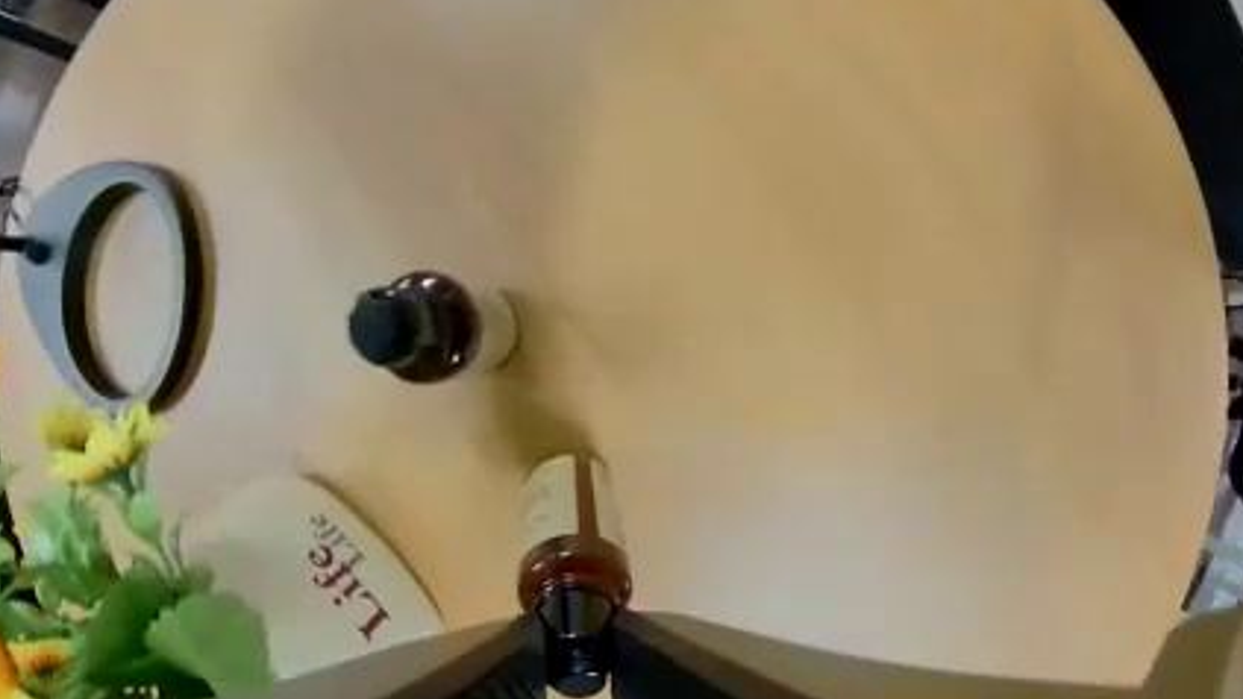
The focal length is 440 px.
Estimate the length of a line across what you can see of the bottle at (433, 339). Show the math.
Real span ≈ 2.8 cm
Opposite edges: (433, 274), (433, 380)
Apparent span = 380 - 274 = 106 px
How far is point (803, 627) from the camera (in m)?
0.173
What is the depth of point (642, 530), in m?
0.176
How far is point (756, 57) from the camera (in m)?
0.150
